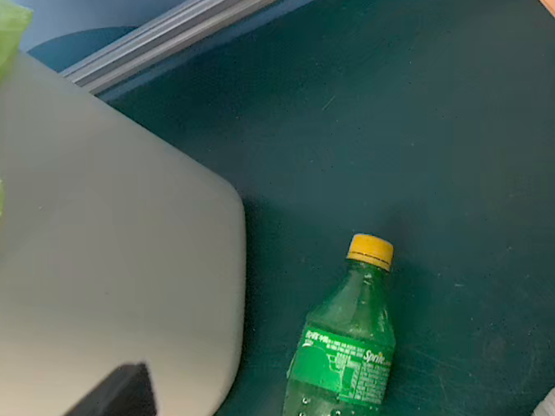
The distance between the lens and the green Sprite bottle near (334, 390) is 36 centimetres.
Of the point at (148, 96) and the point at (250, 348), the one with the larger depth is the point at (148, 96).
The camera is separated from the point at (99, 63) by 67 centimetres.
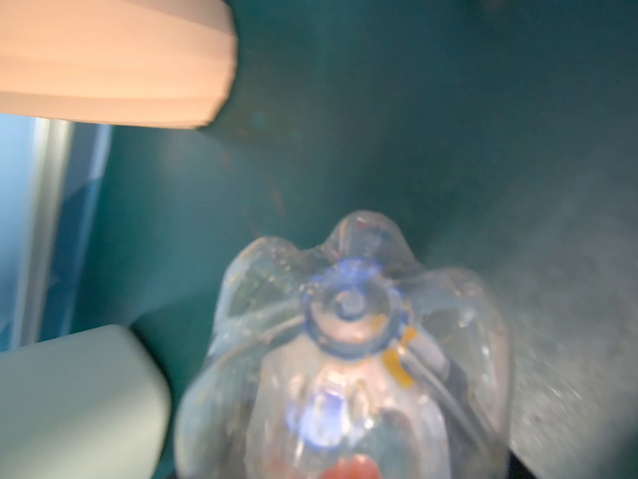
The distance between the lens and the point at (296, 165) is 27 centimetres.
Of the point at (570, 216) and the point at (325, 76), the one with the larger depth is the point at (325, 76).
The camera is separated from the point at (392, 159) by 21 centimetres.
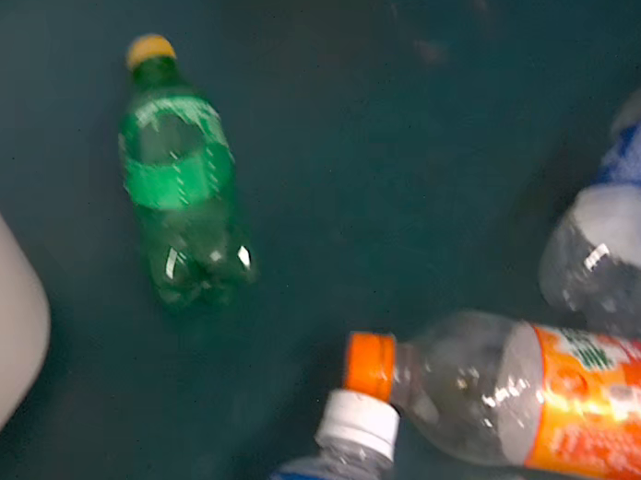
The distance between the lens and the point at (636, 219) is 34 centimetres.
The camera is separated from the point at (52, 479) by 30 centimetres.
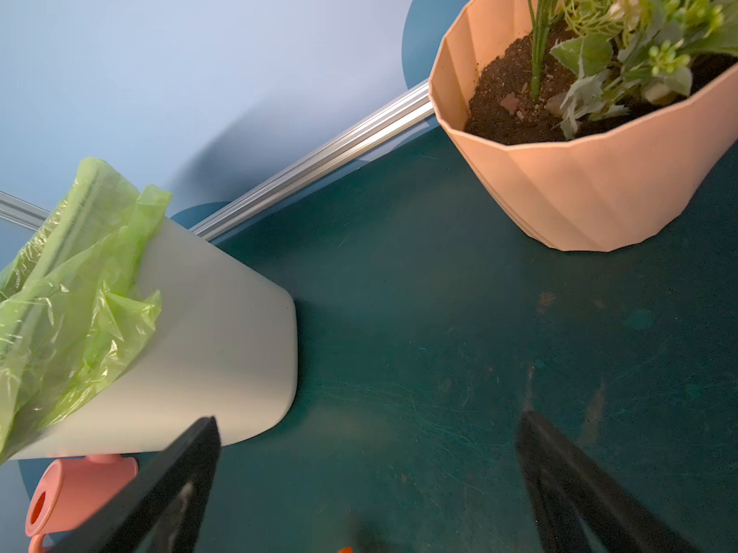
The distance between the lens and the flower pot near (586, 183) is 19 centimetres.
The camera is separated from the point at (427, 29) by 36 centimetres.
